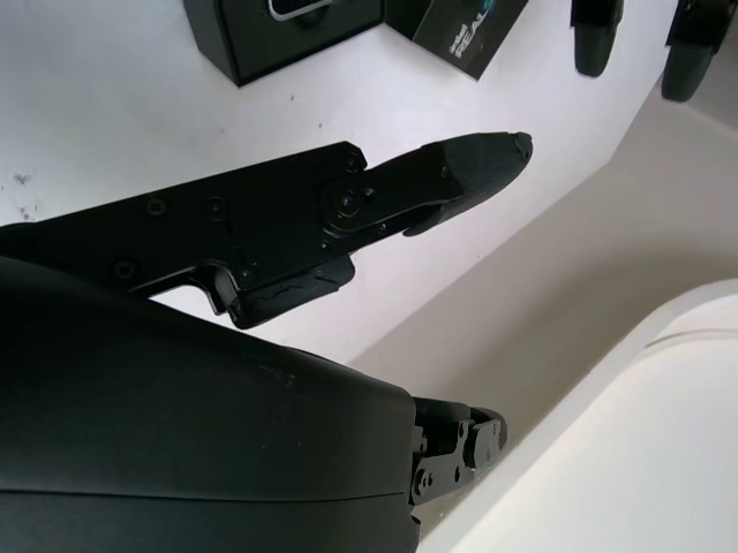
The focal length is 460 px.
[INFO] distance from camera to the spot at pixel column 642, row 216: 85.0cm
[INFO] measured distance the spot at pixel column 577, row 96 to the spot at pixel column 412, row 22: 43.5cm
[INFO] the spot at pixel column 57, row 116 distance from viewpoint: 19.4cm
